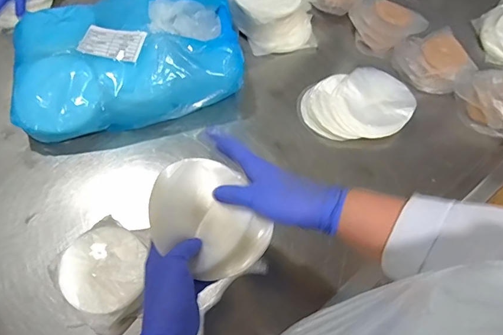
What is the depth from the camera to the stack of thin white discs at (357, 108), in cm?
68.8
